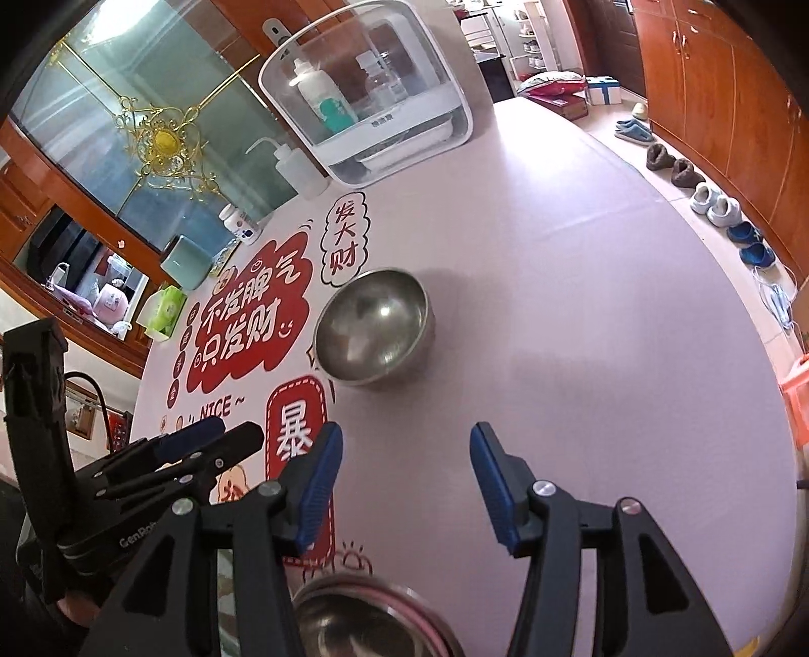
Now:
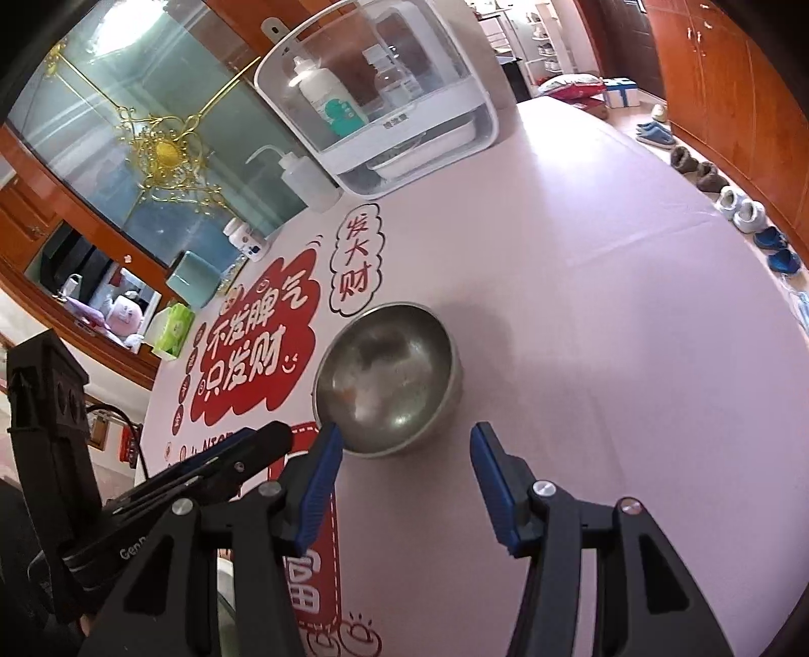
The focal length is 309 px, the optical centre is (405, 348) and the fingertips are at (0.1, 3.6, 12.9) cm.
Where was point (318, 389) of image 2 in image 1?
[315, 340]
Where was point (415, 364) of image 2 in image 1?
[397, 316]
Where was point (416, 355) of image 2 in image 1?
[398, 309]
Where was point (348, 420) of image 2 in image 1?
[342, 361]
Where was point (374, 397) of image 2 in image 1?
[364, 342]
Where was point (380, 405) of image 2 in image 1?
[369, 349]
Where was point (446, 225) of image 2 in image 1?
[424, 211]
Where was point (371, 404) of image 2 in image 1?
[362, 348]
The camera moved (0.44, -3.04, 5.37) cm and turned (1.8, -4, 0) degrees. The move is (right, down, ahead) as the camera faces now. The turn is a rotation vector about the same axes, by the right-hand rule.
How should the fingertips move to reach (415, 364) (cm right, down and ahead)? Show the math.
Match in image 1: (397, 316)
Lens distortion: small
Without the rotation = (397, 316) rotated by (-1.8, 4, 0) degrees = (419, 326)
Parallax in y = 326 - 364 = -38 px
Pixels from centre = 326 - 348 = -22 px
Depth = (focal length * move down - pixels from centre * move ahead) / parallax = (309 * (-3.04) - (-22) * 5.37) / (-38) = (-939.36 - (-118.14)) / (-38) = -821.22 / (-38) = 21.6 cm
Right of the camera = (x - centre x) * depth / focal length = (415 - 405) * 21.6 / 309 = 0.7 cm
Down from the camera = (y - centre y) * depth / focal length = (364 - 348) * 21.6 / 309 = 1.1 cm
From the fingertips = (right, down, depth) - fingertips = (0.7, 1.1, 21.6) - (0.1, 3.6, 12.9) = (0.6, -2.5, 8.7) cm
Would the fingertips close on that exact spot? no
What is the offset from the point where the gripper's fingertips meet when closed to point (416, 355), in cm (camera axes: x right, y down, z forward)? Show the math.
Match in image 1: (398, 309)
Lens distortion: small
Without the rotation = (398, 309) rotated by (-1.8, 4, 0) degrees = (420, 319)
Parallax in y = 319 - 355 = -36 px
Pixels from centre = 319 - 348 = -29 px
Depth = (focal length * move down - pixels from centre * move ahead) / parallax = (309 * (-3.04) - (-29) * 5.37) / (-36) = (-939.36 - (-155.73)) / (-36) = -783.63 / (-36) = 21.8 cm
Right of the camera = (x - centre x) * depth / focal length = (416 - 405) * 21.8 / 309 = 0.8 cm
Down from the camera = (y - centre y) * depth / focal length = (355 - 348) * 21.8 / 309 = 0.5 cm
From the fingertips = (right, down, depth) - fingertips = (0.8, 0.5, 21.8) - (0.1, 3.6, 12.9) = (0.7, -3.1, 8.9) cm
Would the fingertips close on that exact spot? no
